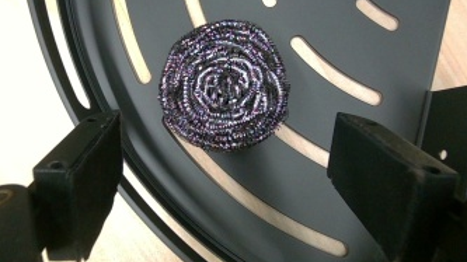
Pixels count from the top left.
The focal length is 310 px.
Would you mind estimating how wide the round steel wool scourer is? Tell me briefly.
Best guess: 5.5 centimeters.
